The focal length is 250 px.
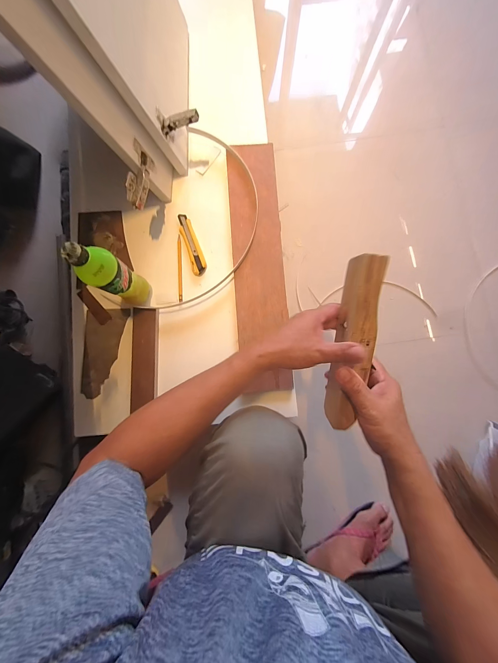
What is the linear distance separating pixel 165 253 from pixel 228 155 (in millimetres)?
269

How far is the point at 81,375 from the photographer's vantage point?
0.56m

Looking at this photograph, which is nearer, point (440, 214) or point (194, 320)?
point (194, 320)

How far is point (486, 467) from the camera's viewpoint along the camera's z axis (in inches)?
23.25

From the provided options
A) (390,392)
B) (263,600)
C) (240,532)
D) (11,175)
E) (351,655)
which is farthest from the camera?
(11,175)

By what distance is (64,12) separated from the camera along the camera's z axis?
1.040ft

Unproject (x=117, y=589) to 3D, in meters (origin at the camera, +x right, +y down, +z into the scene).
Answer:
(-0.093, 0.183, 0.180)

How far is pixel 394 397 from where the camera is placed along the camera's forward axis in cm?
32.8

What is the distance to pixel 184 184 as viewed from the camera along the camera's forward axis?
23.70 inches

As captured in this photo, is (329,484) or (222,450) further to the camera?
(329,484)

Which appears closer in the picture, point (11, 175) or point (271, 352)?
point (271, 352)

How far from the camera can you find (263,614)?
0.729 feet

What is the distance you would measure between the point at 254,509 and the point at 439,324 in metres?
0.71

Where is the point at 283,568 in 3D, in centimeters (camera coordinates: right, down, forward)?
(3.7, 26.0, 27.9)

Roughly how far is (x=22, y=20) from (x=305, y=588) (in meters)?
0.68

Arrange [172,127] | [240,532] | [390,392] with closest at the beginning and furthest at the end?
[240,532] → [390,392] → [172,127]

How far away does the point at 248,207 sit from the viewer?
56.8 cm

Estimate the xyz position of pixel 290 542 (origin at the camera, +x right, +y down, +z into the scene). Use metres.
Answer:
(0.054, 0.277, 0.334)

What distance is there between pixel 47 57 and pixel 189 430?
505 mm

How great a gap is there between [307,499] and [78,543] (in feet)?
1.92

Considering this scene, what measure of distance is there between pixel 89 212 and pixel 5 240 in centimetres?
33.1

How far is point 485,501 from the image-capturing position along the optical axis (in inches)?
22.18

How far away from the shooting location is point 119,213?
59.4cm
